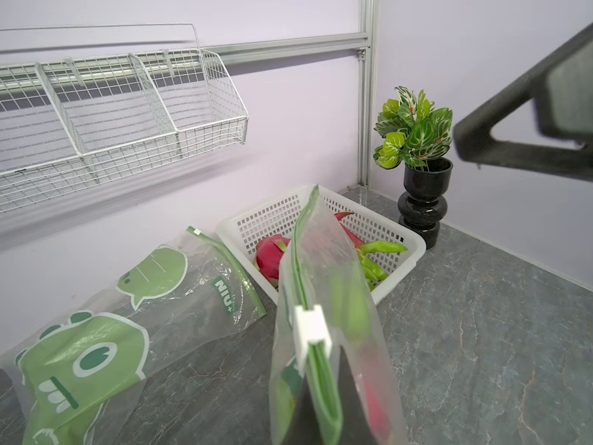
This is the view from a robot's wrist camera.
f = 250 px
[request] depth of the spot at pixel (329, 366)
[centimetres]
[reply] 8
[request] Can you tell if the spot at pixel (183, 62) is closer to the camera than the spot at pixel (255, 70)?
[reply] Yes.
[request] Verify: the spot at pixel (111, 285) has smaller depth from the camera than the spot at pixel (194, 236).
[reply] Yes.
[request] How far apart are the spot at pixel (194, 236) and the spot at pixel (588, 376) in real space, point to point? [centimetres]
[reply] 68
